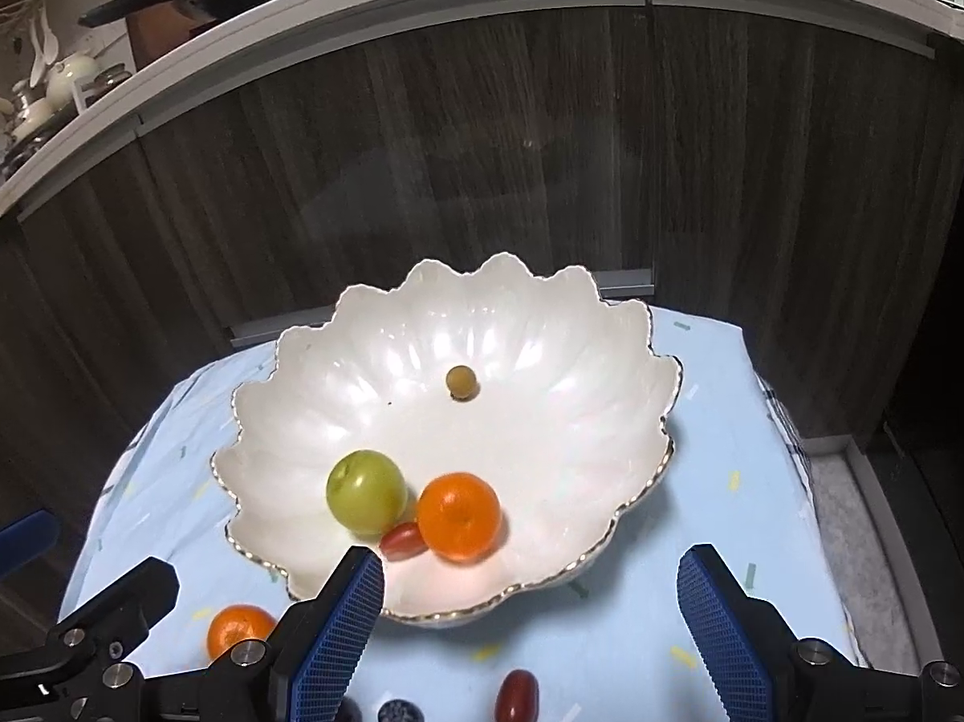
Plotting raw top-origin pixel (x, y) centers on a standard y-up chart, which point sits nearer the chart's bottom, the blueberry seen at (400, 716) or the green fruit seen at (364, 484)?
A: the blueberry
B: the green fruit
B
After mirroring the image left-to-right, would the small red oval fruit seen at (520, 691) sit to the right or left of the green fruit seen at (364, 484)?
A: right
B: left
B
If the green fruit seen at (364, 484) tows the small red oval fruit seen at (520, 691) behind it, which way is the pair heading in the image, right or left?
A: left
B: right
A
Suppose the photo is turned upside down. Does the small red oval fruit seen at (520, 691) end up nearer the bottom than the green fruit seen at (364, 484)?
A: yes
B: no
B
